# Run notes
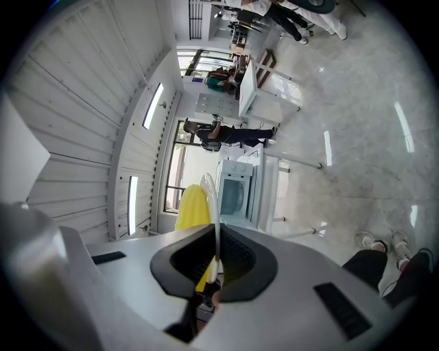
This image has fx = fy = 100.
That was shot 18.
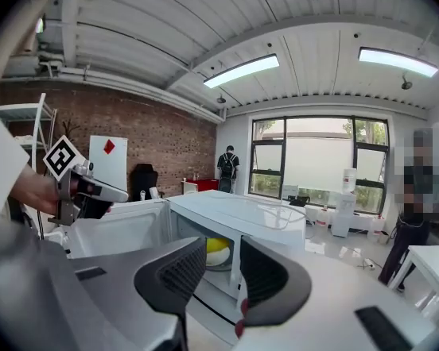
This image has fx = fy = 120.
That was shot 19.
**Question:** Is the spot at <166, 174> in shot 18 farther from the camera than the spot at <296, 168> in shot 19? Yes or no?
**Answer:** yes

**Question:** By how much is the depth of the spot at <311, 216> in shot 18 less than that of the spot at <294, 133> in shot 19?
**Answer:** 5.9 feet

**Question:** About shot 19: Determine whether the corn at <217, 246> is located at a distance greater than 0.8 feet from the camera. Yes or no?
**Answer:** yes

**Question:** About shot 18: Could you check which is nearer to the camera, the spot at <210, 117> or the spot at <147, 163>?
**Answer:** the spot at <147, 163>

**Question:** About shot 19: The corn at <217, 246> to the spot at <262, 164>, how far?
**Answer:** about 10.5 feet

